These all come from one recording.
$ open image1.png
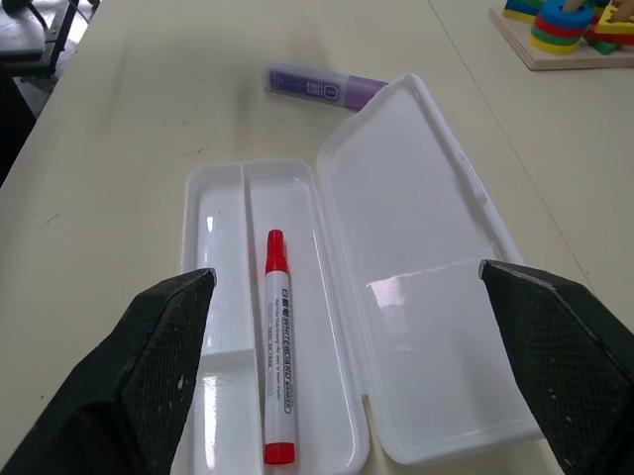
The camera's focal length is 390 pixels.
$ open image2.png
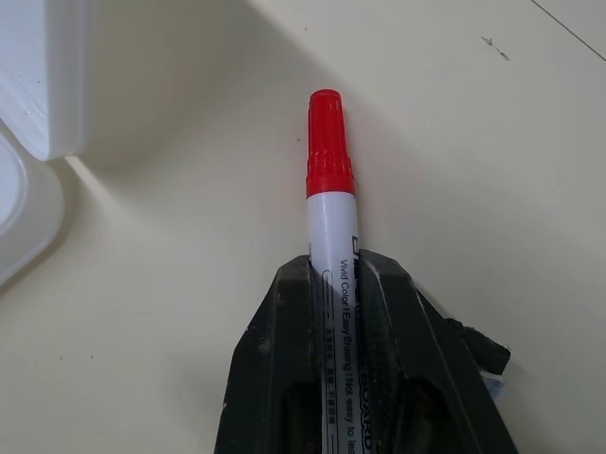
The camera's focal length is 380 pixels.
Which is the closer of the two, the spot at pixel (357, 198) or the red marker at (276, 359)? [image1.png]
The red marker at (276, 359) is nearer the lens.
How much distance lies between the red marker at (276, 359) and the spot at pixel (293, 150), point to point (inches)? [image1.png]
Estimated: 6.7 inches.
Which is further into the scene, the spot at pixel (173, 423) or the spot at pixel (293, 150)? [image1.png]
The spot at pixel (293, 150) is the farther one.
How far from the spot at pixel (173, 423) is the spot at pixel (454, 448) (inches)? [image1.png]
Roughly 4.9 inches.
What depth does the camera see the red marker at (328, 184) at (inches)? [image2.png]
Approximately 4.0 inches.
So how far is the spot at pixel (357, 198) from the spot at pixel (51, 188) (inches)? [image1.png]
It comes to 8.6 inches.
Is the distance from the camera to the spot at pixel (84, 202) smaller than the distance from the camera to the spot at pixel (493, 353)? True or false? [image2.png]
false
